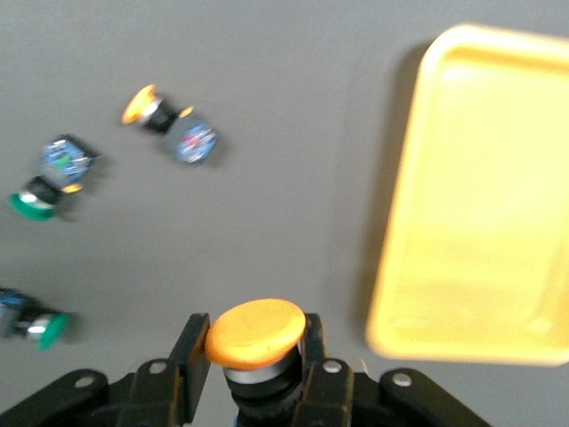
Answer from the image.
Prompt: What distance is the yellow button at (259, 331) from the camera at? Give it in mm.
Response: 145 mm.

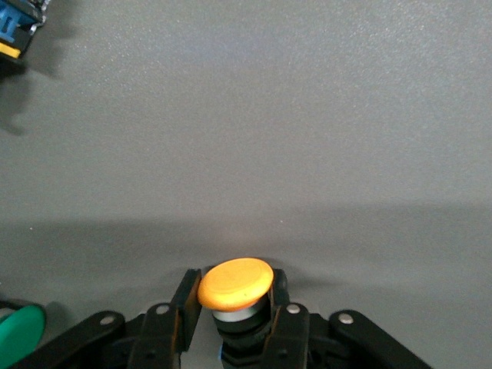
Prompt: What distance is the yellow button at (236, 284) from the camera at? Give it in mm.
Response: 147 mm.

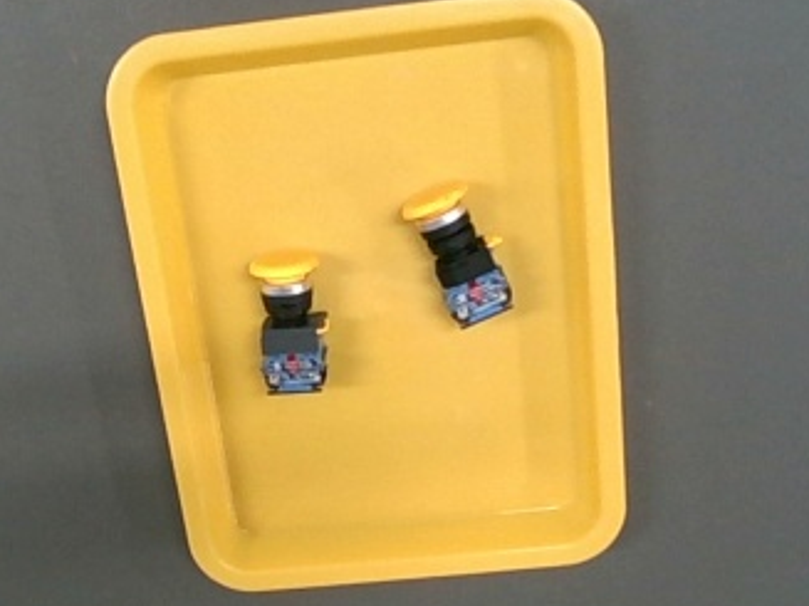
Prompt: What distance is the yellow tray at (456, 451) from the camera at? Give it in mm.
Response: 592 mm.

